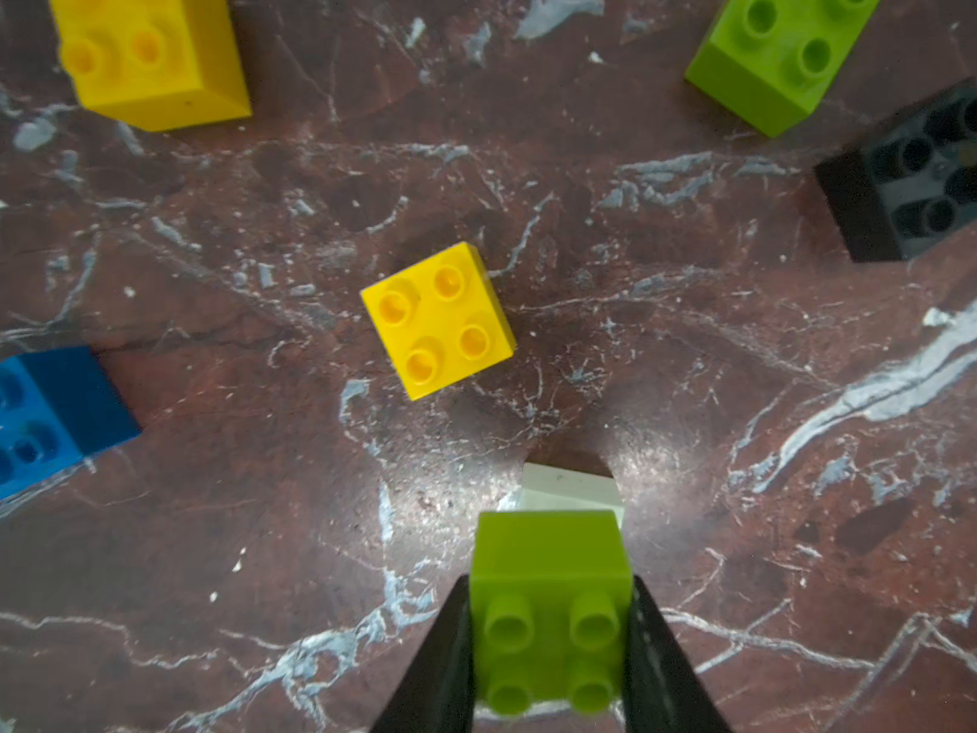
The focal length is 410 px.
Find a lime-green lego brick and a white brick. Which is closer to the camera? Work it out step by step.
Lime-green lego brick: pixel (551, 609), depth ≈ 8.0 cm
White brick: pixel (571, 488), depth ≈ 13.4 cm
Comparison: 8.0 < 13.4
Closer: lime-green lego brick
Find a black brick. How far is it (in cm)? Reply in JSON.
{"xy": [914, 172], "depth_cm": 10.5}
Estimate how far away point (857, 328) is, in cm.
13.4
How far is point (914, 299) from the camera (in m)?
0.133
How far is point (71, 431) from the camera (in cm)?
12.1
